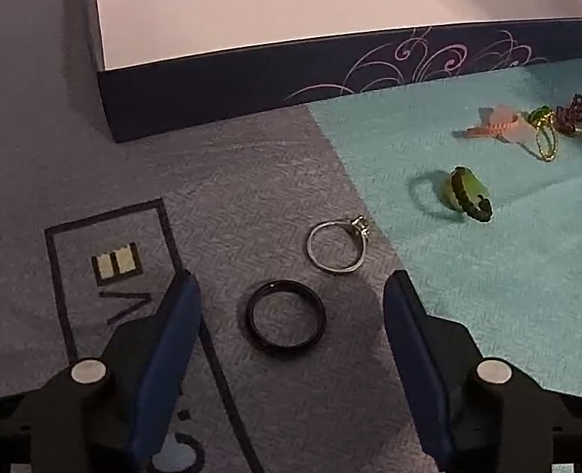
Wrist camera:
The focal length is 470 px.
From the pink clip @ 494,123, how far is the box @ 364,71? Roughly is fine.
60 millimeters
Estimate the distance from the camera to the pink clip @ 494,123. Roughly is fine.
177 millimeters
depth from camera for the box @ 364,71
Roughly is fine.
169 millimeters
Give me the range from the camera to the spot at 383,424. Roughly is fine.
116 millimeters
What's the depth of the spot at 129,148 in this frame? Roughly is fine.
154 millimeters
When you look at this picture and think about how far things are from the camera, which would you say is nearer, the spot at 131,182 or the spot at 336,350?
the spot at 336,350
